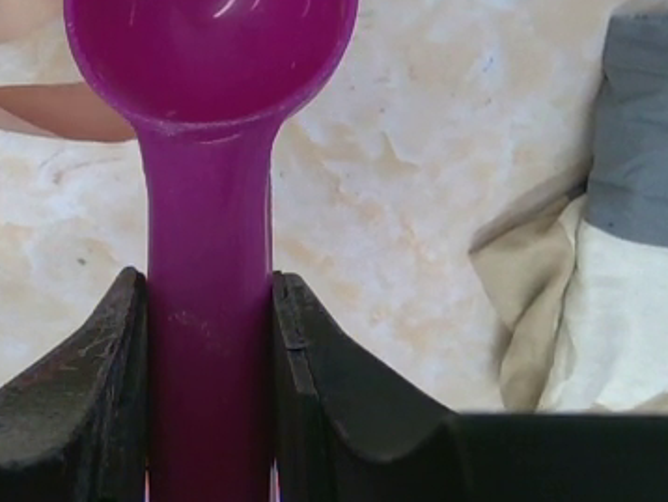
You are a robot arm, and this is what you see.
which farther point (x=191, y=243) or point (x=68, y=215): point (x=68, y=215)
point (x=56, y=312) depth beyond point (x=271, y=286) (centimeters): 15.6
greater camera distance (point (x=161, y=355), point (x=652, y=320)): point (x=652, y=320)
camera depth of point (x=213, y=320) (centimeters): 12.7
